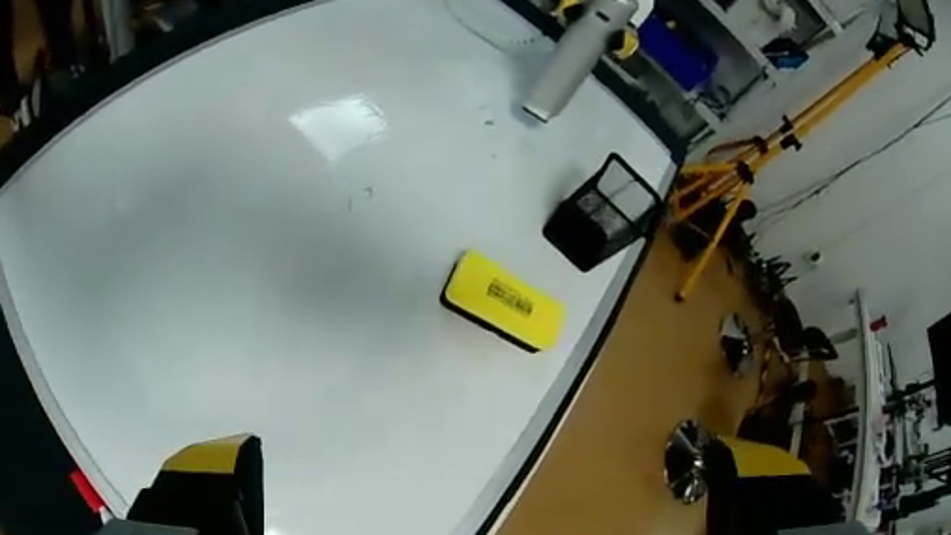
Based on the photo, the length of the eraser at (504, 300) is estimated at 12 centimetres.
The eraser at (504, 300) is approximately 5 centimetres in width.
